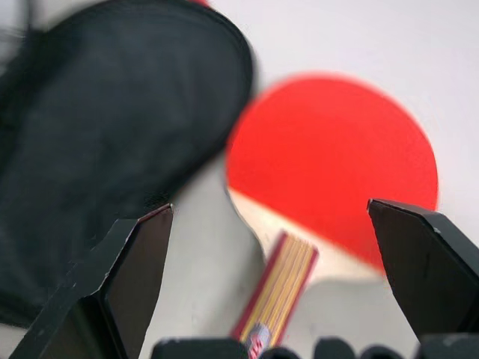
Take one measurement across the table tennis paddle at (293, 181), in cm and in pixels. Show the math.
Physical span: about 13.6 cm
Endpoints: (246, 109), (357, 279)
Span in pixels = sqrt((357 - 246)^2 + (279 - 109)^2) = 203 px
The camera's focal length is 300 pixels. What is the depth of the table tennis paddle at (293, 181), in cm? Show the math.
Depth = focal length * physical span / span in pixels = 300 * 13.6 / 203 = 20.1 cm
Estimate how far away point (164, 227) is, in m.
0.10
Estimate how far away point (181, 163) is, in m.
0.20
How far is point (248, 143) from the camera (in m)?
0.21
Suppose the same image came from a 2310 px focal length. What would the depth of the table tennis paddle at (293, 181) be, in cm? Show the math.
Depth = focal length * physical span / span in pixels = 2310 * 13.6 / 203 = 154.8 cm
